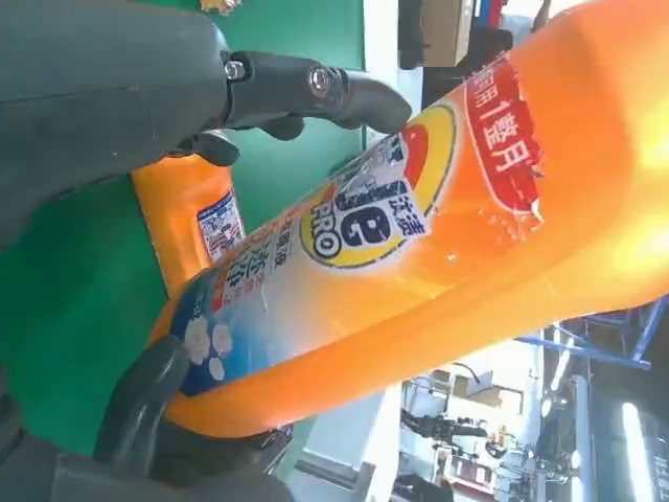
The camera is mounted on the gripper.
Given the spot at pixel <135, 336> and the spot at pixel <97, 194>, the farther one from the lens is the spot at pixel <135, 336>.
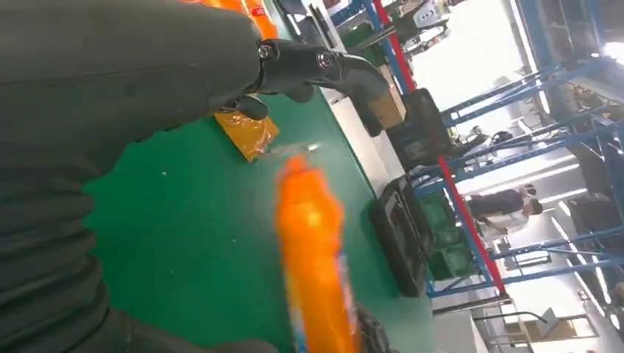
Given the spot at pixel <115, 299> and the spot at pixel <336, 191>, the farther one from the lens is the spot at pixel <336, 191>.
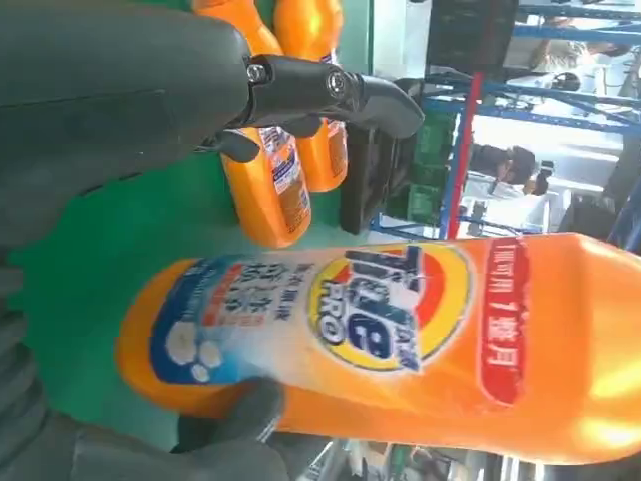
Given the spot at pixel <34, 300> and the spot at pixel <102, 322>, the farther one from the lens is the spot at pixel <102, 322>.
